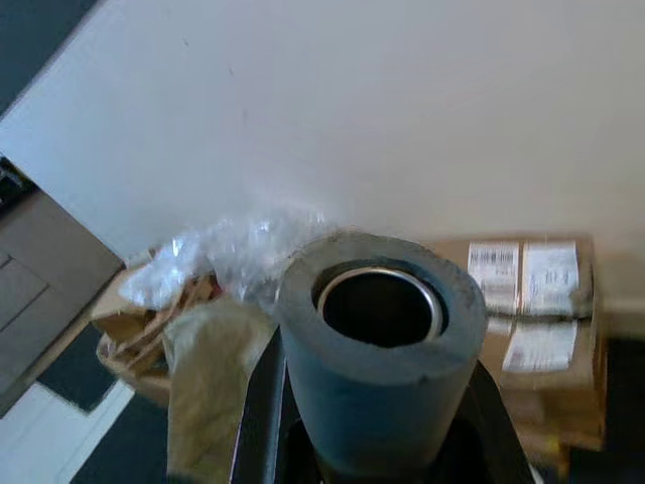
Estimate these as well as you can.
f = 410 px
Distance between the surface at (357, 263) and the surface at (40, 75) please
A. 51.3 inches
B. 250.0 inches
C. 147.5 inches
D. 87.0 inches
A. 51.3 inches
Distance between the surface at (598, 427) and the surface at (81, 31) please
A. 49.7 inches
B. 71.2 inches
A. 49.7 inches
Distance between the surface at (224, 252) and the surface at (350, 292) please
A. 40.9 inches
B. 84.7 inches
A. 40.9 inches
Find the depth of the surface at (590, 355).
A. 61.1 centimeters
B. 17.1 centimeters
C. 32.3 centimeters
A. 61.1 centimeters
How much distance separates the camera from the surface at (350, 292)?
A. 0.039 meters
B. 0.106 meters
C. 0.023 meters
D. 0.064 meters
D. 0.064 meters
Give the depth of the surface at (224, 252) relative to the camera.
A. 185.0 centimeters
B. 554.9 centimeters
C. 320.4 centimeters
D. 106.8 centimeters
D. 106.8 centimeters
